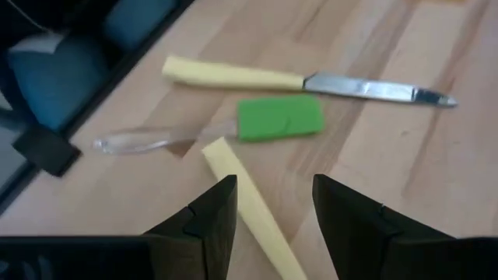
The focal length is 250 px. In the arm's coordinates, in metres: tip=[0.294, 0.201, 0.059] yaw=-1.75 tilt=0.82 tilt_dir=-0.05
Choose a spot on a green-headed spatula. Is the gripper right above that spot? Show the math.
Green-headed spatula: pixel (281, 117)
Spot straight below the gripper: (280, 210)
Offset right in the picture ≈ 0.005 m
Offset up in the picture ≈ 0.065 m
Picture right, in the arm's axes = (cos(yaw), sin(yaw)) = (cos(-1.75), sin(-1.75)) = (-0.178, -0.984)
Picture up, in the arm's axes = (-sin(yaw), cos(yaw)) = (0.984, -0.178)
Move = offset right × picture right + offset up × picture up = 0.005 × (-0.178, -0.984) + 0.065 × (0.984, -0.178) = (0.063, -0.016) m
Target = tip + move = (0.294, 0.201) + (0.063, -0.016) = (0.357, 0.185) m
Distance to move = √(0.063² + (-0.016)²) = 0.065 m
Lined up (within 0.02 m)? 0.065 ≥ 0.02, so no
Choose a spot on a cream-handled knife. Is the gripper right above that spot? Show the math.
Cream-handled knife: pixel (233, 75)
Spot straight below the gripper: (280, 210)
Offset right in the picture ≈ -0.030 m
Offset up in the picture ≈ 0.100 m
Picture right, in the arm's axes = (cos(yaw), sin(yaw)) = (cos(-1.75), sin(-1.75)) = (-0.178, -0.984)
Picture up, in the arm's axes = (-sin(yaw), cos(yaw)) = (0.984, -0.178)
Move = offset right × picture right + offset up × picture up = -0.030 × (-0.178, -0.984) + 0.100 × (0.984, -0.178) = (0.104, 0.012) m
Target = tip + move = (0.294, 0.201) + (0.104, 0.012) = (0.398, 0.213) m
Distance to move = √(0.104² + 0.012²) = 0.105 m
Lined up (within 0.02 m)? 0.105 ≥ 0.02, so no
